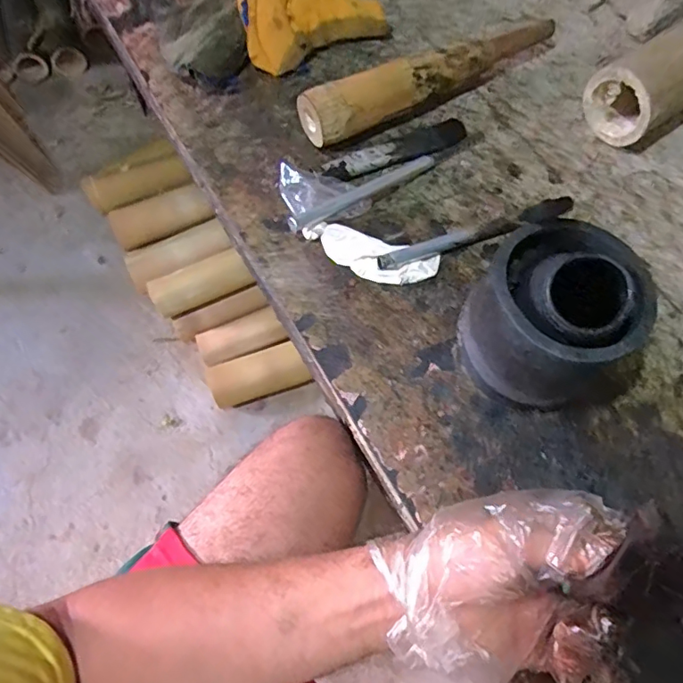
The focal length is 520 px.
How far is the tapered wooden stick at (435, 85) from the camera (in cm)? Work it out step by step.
Endpoints: (298, 119), (554, 32)
Actual size ≈ 26.6 cm
Size in the image = √((554 − 298)² + (119 − 32)²) = 270 px
Depth = focal length × actual size / size in the image = 520 × 26.6 / 270 = 51.2 cm
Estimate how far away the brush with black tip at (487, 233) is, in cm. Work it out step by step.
Endpoints: (378, 265), (574, 201)
Actual size ≈ 18.2 cm
Size in the image = √((574 − 378)² + (265 − 201)²) = 206 px
Depth = focal length × actual size / size in the image = 520 × 18.2 / 206 = 45.9 cm
